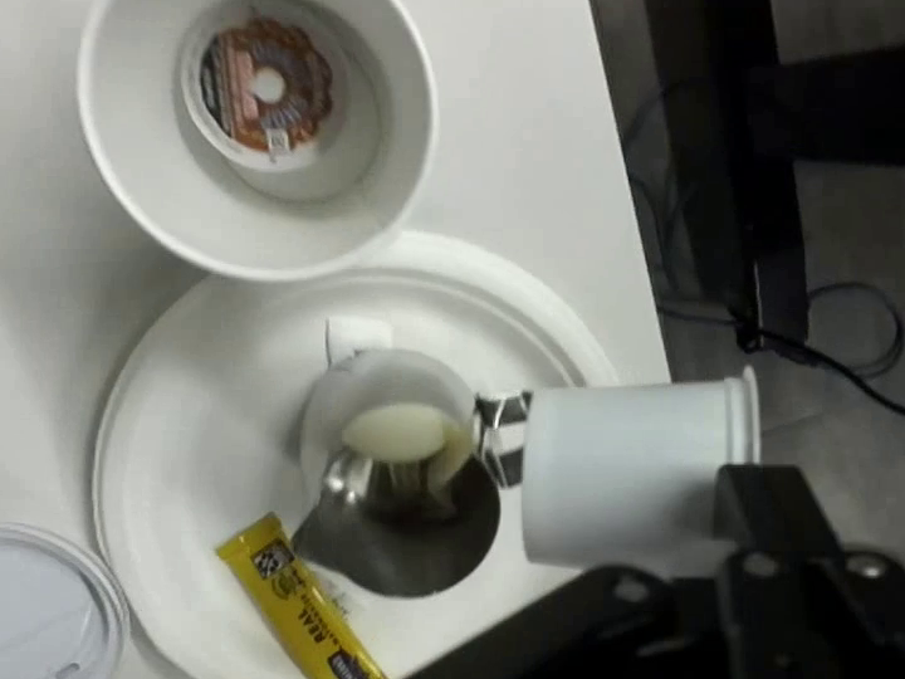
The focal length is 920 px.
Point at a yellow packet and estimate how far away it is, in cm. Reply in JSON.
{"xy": [317, 638], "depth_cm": 41.1}
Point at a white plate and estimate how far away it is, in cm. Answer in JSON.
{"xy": [195, 472], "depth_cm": 38.9}
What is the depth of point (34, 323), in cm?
35.9
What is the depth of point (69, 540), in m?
0.381
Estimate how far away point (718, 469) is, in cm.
17.6
